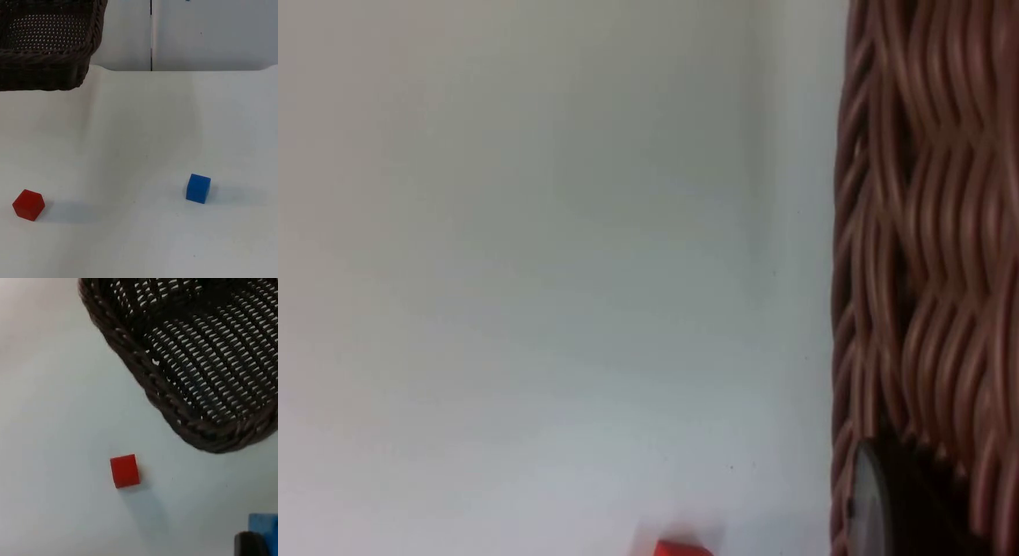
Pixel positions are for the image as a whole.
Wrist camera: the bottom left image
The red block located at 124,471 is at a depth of 19 inches.
